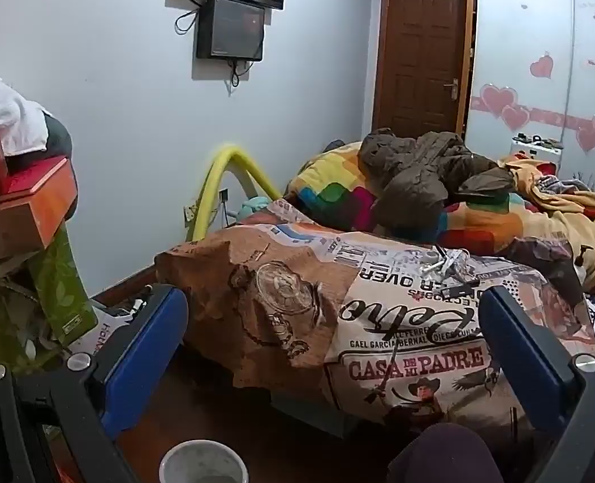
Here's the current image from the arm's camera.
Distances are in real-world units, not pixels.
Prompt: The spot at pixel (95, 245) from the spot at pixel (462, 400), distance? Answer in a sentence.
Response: I get 127.5 cm.

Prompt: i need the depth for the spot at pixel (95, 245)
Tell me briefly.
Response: 118.1 cm or so.

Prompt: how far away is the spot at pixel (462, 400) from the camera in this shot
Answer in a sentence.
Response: The spot at pixel (462, 400) sits about 52.8 cm away.

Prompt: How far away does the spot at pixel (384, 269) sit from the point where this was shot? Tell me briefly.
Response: Around 78.8 cm.

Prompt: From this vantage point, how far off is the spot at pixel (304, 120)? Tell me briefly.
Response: About 228.1 cm.

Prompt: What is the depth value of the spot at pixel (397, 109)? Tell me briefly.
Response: About 306.9 cm.

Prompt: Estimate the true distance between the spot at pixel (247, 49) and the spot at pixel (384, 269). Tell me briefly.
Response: ~127.2 cm

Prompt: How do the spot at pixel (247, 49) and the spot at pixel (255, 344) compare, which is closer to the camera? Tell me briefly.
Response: the spot at pixel (255, 344)

